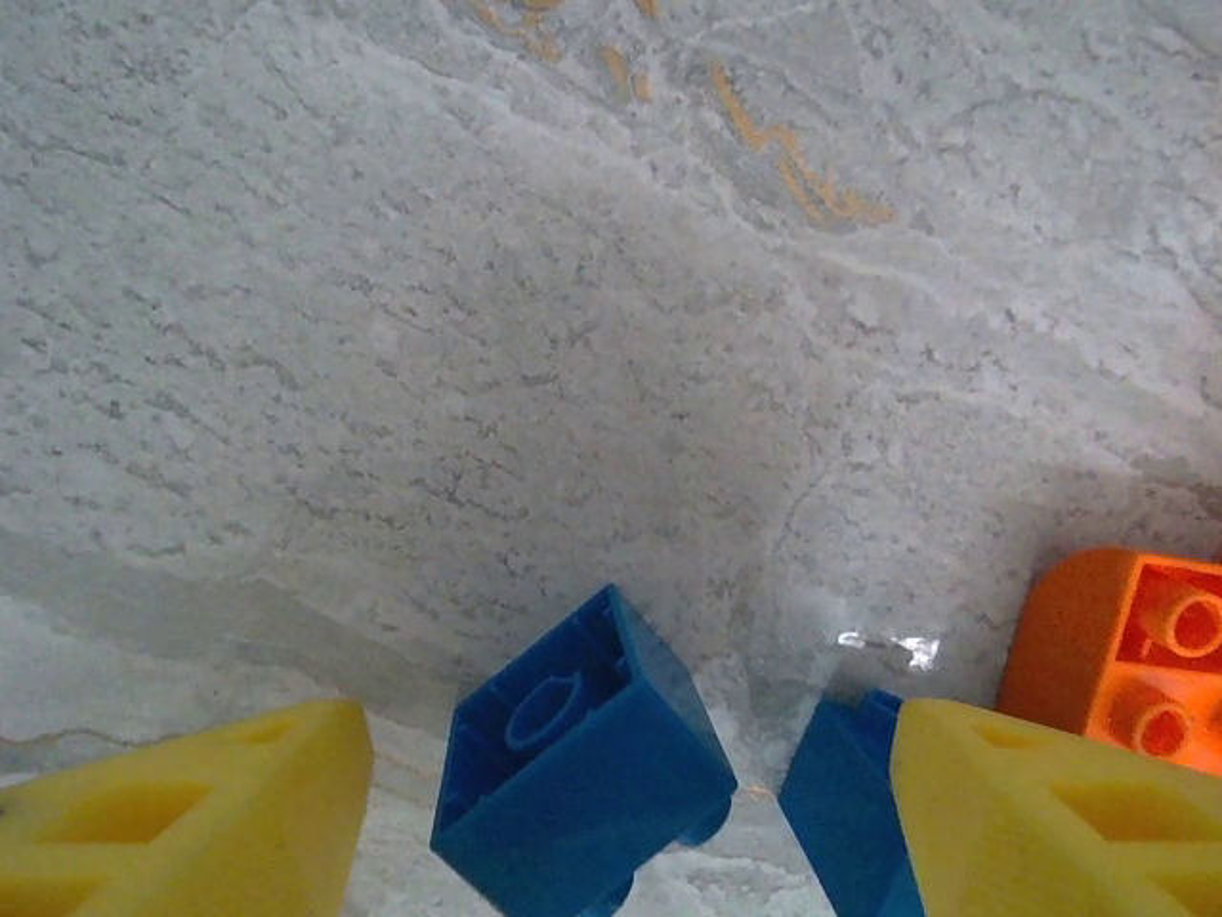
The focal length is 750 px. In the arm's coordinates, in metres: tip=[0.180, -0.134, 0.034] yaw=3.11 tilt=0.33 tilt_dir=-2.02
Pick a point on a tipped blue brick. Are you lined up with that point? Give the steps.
Tipped blue brick: pixel (583, 755)
Going straight down, the gripper lands at: (630, 741)
Error right in the picture ≈ -0.006 m
Error up in the picture ≈ 0.003 m
Picture right, in the arm's axes = (cos(yaw), sin(yaw)) = (cos(3.11), sin(3.11)) = (-1.000, 0.032)
Picture up, in the arm's axes = (-sin(yaw), cos(yaw)) = (-0.032, -1.000)
Move = error right * picture right + error up * picture up = -0.006 * (-1.000, 0.032) + 0.003 * (-0.032, -1.000) = (0.006, -0.003) m
New position = tip + move = (0.180, -0.134) + (0.006, -0.003) = (0.186, -0.137) m
Distance to move = sqrt(0.006^2 + (-0.003)^2) = 0.007 m
Lined up (within 0.02 m)? 0.007 < 0.02, so yes
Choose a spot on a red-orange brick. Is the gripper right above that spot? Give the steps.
Red-orange brick: pixel (1137, 660)
Going straight down, the gripper lands at: (630, 741)
Error right in the picture ≈ 0.074 m
Error up in the picture ≈ 0.004 m
Picture right, in the arm's axes = (cos(yaw), sin(yaw)) = (cos(3.11), sin(3.11)) = (-1.000, 0.032)
Picture up, in the arm's axes = (-sin(yaw), cos(yaw)) = (-0.032, -1.000)
Move = error right * picture right + error up * picture up = 0.074 * (-1.000, 0.032) + 0.004 * (-0.032, -1.000) = (-0.074, -0.002) m
New position = tip + move = (0.180, -0.134) + (-0.074, -0.002) = (0.106, -0.136) m
Distance to move = sqrt((-0.074)^2 + (-0.002)^2) = 0.074 m
Lined up (within 0.02 m)? 0.074 >= 0.02, so no
